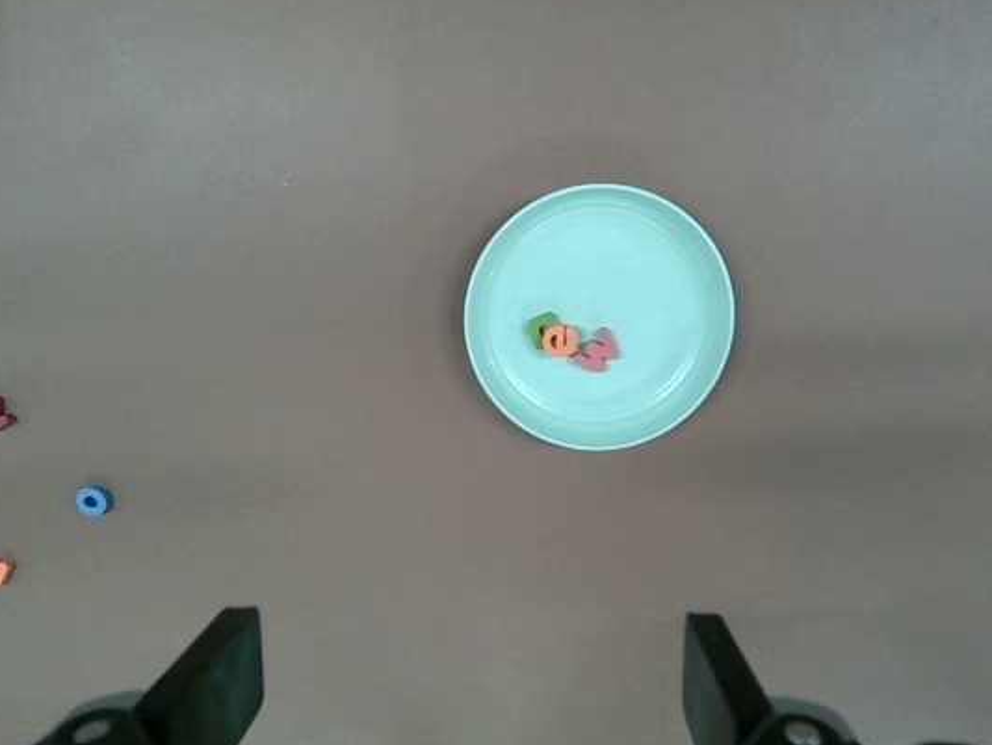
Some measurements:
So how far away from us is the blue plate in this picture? about 534 millimetres
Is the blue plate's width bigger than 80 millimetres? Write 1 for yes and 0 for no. 1
